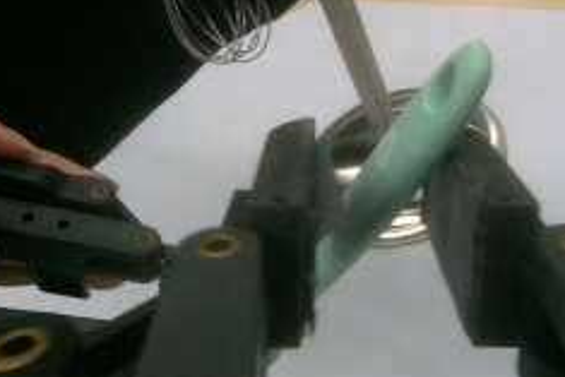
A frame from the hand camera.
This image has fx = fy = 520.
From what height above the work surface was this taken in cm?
around 26.6 centimetres
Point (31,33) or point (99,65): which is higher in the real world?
point (31,33)
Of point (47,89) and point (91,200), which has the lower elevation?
point (47,89)
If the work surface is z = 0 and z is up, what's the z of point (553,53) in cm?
around 0.0 centimetres
